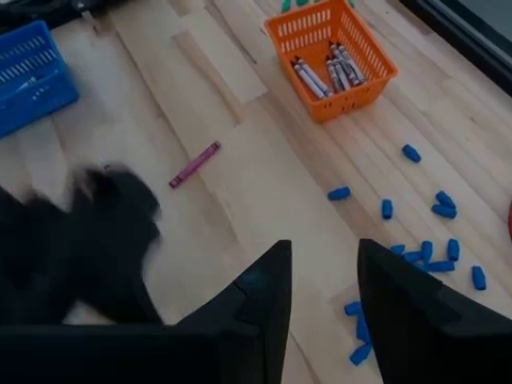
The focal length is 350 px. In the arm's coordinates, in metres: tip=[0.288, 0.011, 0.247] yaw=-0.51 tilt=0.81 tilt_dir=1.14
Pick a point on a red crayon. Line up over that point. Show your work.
Red crayon: at (213, 148)
Going straight down, the gripper lands at: (322, 325)
Error right in the image ≈ -0.126 m
Error up in the image ≈ 0.205 m
Image right, in the arm's axes = (cos(yaw), sin(yaw)) = (cos(-0.51), sin(-0.51)) = (0.873, -0.488)
Image up, in the arm's axes = (-sin(yaw), cos(yaw)) = (0.488, 0.873)
Move = error right · image right + error up · image up = -0.126 · (0.873, -0.488) + 0.205 · (0.488, 0.873) = (-0.010, 0.240) m
New position = tip + move = (0.288, 0.011) + (-0.010, 0.240) = (0.278, 0.251) m
Length of the move = √((-0.010)² + 0.240²) = 0.240 m
Lined up before the move (within 0.02 m)? 0.240 ≥ 0.02, so no
